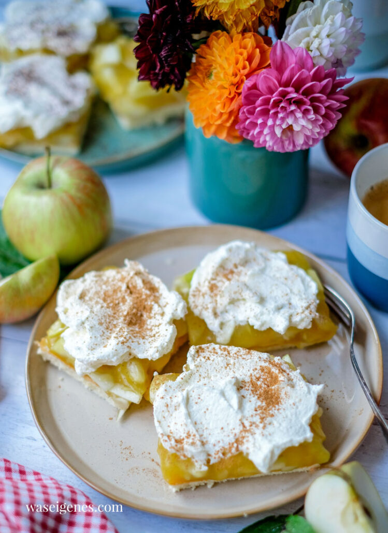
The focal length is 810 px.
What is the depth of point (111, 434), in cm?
60.3
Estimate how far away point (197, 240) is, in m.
0.730
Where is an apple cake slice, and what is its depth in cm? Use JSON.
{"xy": [234, 417], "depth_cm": 56.7}
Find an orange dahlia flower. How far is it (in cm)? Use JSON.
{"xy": [224, 81], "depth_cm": 61.2}
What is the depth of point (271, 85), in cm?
59.1
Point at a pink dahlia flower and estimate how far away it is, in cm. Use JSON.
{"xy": [290, 102], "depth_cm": 59.3}
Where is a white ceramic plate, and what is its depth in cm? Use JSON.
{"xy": [135, 433], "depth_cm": 60.3}
